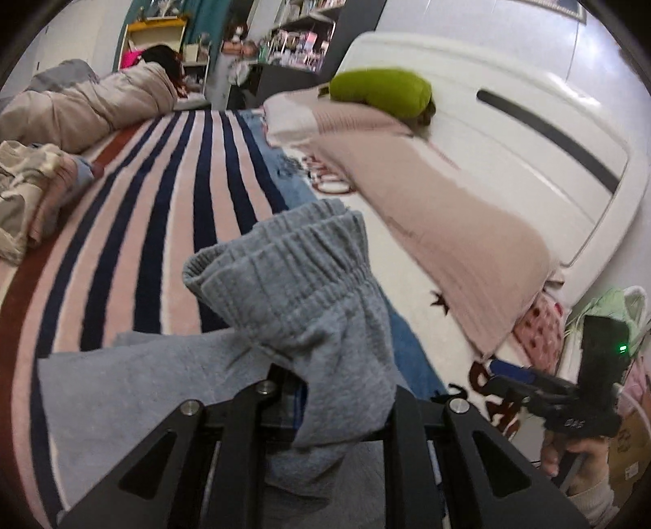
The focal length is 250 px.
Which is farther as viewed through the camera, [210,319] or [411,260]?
[411,260]

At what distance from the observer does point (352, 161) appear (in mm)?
535

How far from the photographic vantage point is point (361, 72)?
2.106ft

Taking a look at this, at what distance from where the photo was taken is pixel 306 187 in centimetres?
48.5

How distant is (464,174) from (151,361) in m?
0.820

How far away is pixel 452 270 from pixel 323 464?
34.0cm

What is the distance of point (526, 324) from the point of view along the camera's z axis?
0.336 meters

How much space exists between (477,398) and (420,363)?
0.090 meters

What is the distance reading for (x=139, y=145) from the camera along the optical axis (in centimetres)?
49.6

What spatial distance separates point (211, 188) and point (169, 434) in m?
0.434

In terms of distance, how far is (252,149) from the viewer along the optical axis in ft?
1.935

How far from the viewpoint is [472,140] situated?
60.7 cm

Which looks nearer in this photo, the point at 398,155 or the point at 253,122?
the point at 398,155

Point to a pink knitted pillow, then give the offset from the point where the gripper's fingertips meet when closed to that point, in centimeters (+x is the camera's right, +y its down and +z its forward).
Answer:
(427,203), offset (19.8, -16.9, 29.9)

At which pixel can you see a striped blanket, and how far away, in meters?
(162, 195), 0.353 meters

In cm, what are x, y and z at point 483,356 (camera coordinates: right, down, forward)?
(19.8, 10.2, 25.1)

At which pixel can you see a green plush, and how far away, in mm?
[382,92], 628 mm

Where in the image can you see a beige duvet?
(89, 101)

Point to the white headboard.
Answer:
(529, 121)

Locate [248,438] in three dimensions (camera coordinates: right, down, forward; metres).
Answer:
(-0.021, 0.046, 0.056)

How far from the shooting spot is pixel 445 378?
0.797 feet

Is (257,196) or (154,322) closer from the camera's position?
(154,322)
